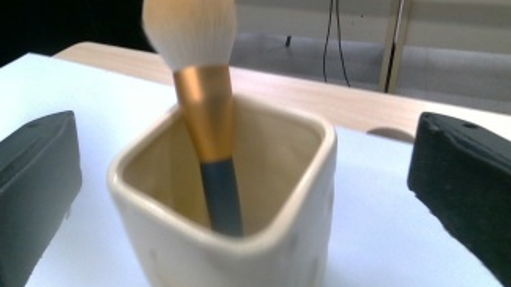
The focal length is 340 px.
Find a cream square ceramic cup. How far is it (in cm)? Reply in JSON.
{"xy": [193, 259], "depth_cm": 12.2}
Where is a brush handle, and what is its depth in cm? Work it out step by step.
Location: (218, 175)
Opposite edges: (207, 201), (237, 196)
Apparent size = √((237 - 207)² + (201 - 196)²) = 30 px
True size ≈ 1.4 cm
Depth = focal length · true size / apparent size = 340 · 1.4 / 30 = 15.9 cm
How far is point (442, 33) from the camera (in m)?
1.213
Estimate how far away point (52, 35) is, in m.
1.468
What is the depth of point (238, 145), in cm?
19.2
